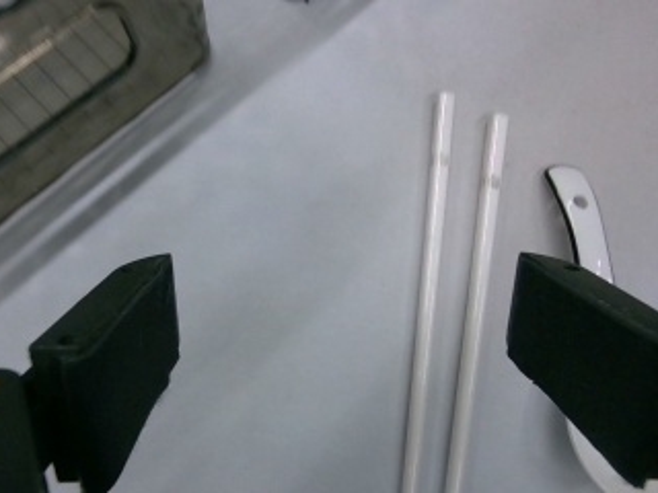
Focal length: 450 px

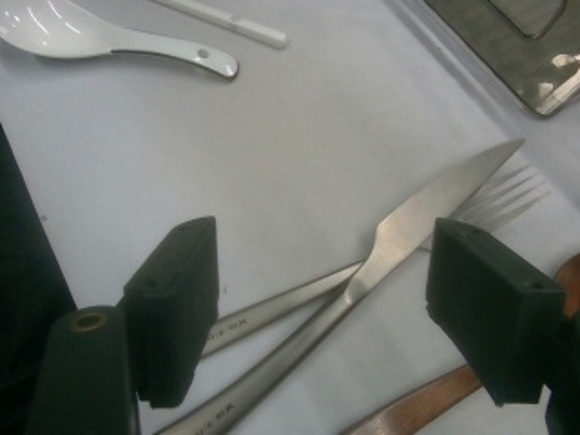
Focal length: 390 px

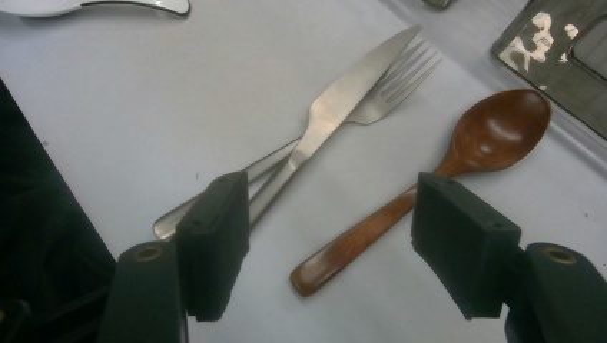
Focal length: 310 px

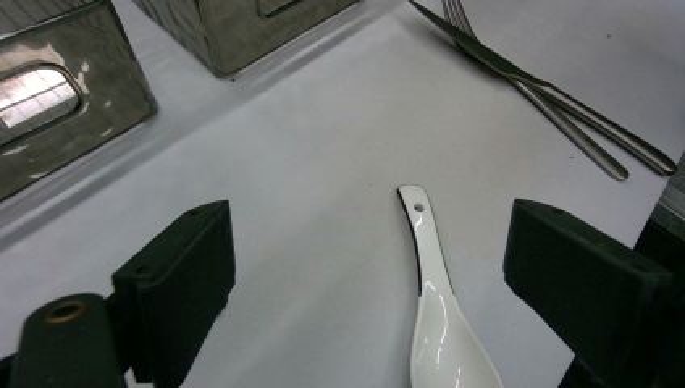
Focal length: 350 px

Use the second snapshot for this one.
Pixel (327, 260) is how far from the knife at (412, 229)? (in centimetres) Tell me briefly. Approximately 4.4 cm.
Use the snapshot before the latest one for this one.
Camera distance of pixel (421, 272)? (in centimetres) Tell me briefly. Roughly 16.7 cm.
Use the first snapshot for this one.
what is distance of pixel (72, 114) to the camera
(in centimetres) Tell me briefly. Depth: 15.0 cm.
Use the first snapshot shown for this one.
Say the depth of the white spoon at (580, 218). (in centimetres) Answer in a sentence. The depth is 18.5 cm.
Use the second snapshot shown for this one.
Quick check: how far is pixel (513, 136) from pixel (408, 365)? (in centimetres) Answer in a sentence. My estimate is 14.5 cm.
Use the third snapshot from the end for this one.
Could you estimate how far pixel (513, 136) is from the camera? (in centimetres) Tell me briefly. Around 22.7 cm.
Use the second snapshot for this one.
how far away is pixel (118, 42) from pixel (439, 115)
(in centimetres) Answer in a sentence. It's about 18.7 cm.
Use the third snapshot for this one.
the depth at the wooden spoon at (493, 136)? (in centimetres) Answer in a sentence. Its depth is about 17.9 cm.
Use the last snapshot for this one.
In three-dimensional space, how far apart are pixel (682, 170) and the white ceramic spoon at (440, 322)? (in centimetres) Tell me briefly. Around 24.9 cm, point to point.
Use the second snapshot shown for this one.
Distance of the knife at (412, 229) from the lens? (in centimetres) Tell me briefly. Somewhere near 19.0 cm.
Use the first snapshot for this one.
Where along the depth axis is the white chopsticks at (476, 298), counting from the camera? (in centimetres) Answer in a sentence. The camera is 18.5 cm from the white chopsticks at (476, 298).
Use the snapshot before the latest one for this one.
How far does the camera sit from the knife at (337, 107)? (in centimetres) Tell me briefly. About 18.7 cm.
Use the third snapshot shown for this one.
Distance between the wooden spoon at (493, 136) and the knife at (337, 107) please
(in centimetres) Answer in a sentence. It's about 9.2 cm.
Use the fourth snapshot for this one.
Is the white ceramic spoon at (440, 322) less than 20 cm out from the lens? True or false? true
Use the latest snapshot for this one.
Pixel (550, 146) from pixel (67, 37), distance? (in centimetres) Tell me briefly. Close to 28.4 cm.
